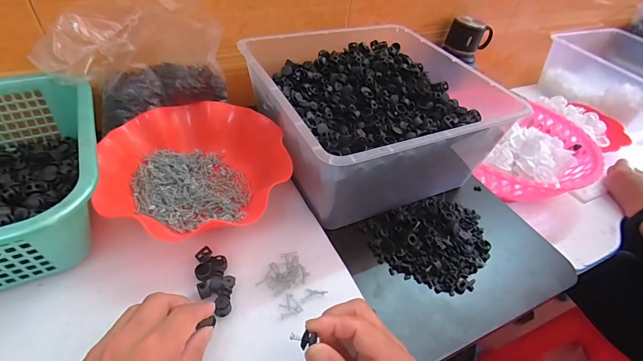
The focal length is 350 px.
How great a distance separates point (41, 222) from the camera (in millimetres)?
283

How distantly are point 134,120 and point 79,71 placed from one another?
0.09 meters

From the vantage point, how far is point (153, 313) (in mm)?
271

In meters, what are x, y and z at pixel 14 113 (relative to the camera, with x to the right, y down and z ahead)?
(-0.408, -0.090, 0.464)

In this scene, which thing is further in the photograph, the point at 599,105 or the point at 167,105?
the point at 599,105

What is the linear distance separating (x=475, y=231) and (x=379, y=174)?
168 mm

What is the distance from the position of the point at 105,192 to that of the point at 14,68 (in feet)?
0.74

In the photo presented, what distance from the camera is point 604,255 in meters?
0.57

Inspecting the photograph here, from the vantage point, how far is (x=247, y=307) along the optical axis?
352 millimetres

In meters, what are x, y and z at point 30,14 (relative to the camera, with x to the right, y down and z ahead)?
(-0.355, -0.203, 0.425)

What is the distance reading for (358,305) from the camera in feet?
0.95

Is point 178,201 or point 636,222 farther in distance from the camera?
point 636,222

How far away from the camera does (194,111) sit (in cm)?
48.8

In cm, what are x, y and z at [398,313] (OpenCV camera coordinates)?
(8.2, 14.1, 36.8)

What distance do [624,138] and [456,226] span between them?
1.945 ft

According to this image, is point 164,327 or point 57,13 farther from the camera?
point 57,13

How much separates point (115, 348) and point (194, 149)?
0.30 metres

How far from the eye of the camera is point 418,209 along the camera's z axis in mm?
469

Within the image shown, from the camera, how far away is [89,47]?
451 millimetres

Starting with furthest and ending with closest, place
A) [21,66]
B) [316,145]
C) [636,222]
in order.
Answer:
1. [636,222]
2. [21,66]
3. [316,145]

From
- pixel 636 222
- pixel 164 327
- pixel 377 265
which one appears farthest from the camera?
pixel 636 222

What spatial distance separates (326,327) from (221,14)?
46.5 cm

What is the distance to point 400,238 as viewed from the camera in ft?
1.41
